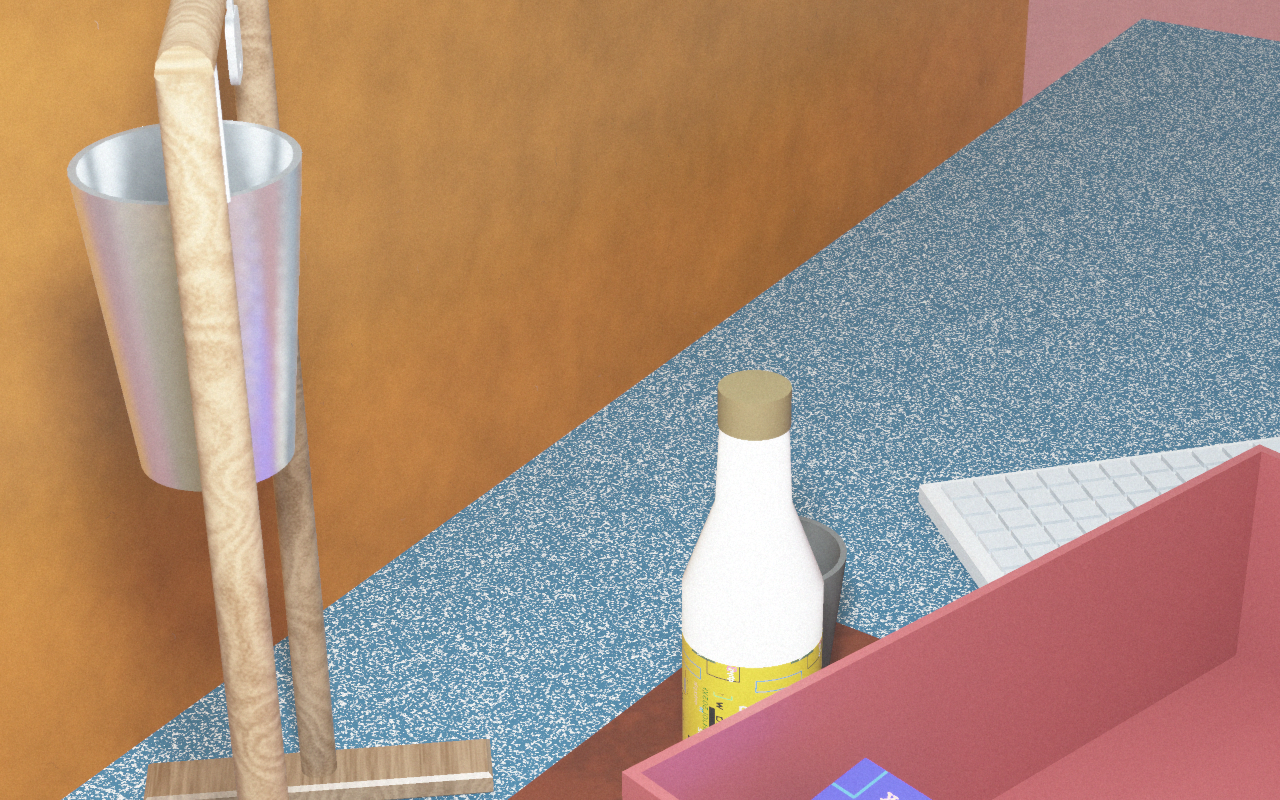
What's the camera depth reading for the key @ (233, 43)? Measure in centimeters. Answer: 83 centimetres
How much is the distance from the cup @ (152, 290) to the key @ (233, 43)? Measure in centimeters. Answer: 11 centimetres
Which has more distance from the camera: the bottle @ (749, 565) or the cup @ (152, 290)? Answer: The bottle
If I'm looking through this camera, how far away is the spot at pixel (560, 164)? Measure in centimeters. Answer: 153 centimetres
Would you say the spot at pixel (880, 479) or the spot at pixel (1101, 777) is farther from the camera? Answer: The spot at pixel (880, 479)
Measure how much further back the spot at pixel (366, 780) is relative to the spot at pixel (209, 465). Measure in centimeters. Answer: 37 centimetres
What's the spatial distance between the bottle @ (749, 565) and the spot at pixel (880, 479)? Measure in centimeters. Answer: 40 centimetres
